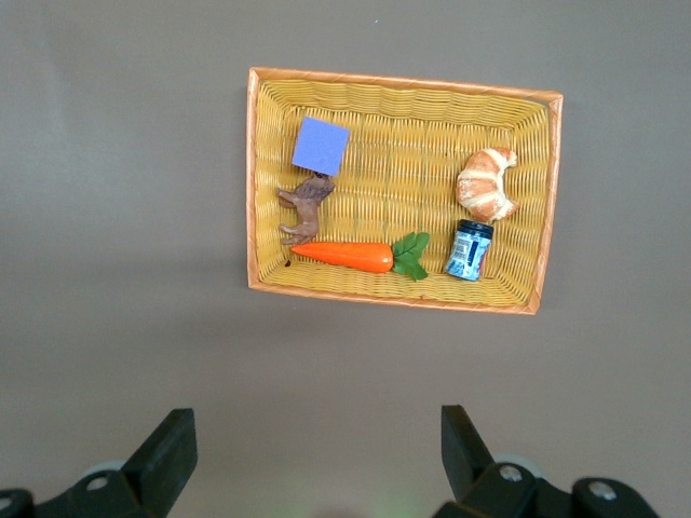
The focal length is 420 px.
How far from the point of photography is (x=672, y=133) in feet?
1.891

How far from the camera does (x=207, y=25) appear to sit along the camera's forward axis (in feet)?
1.863

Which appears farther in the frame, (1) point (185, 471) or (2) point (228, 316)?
(2) point (228, 316)

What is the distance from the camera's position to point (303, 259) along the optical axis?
610 millimetres

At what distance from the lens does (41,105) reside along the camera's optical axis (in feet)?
1.917

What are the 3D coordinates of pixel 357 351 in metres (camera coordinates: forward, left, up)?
(0.622, -0.015, -0.135)

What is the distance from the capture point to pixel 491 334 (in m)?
0.619

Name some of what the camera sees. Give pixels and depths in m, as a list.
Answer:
- yellow basket (270, 185): 0.569 m

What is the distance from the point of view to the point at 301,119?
575 mm

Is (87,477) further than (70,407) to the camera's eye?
No

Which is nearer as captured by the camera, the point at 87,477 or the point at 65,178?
the point at 87,477

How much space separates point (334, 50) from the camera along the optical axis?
0.568 meters

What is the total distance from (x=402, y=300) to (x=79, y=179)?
0.492m

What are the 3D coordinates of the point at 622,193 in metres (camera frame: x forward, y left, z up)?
(0.589, -0.390, 0.095)

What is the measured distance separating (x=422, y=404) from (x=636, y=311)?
34.4 cm

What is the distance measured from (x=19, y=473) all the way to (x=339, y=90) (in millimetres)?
764

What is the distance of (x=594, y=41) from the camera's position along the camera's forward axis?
56.2cm

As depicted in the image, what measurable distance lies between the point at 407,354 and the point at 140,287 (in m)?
0.408
